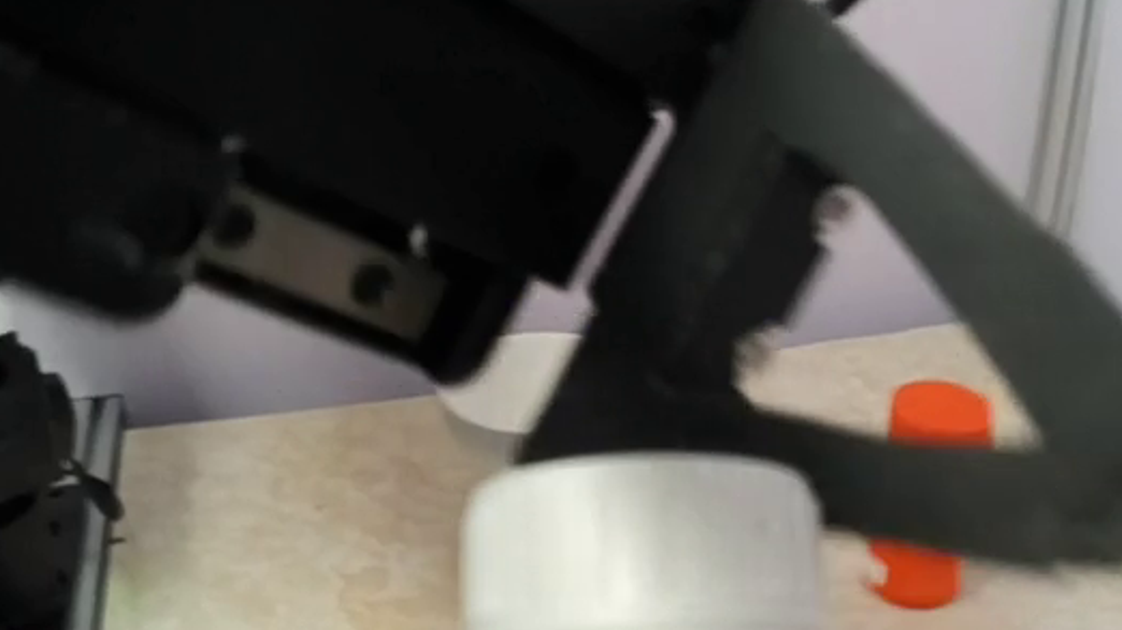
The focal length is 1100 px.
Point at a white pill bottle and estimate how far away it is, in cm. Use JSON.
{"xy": [645, 588], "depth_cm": 7.1}
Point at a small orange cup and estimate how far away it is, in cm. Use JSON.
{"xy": [931, 411], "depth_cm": 51.3}
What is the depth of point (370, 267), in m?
0.131
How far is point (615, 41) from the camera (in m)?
0.124
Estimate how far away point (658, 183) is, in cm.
13.3
